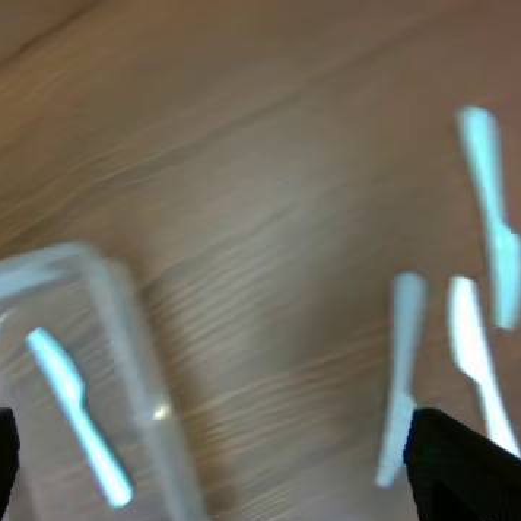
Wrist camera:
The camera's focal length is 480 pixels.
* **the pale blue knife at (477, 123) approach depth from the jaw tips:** 13 inches
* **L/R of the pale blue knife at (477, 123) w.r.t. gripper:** right
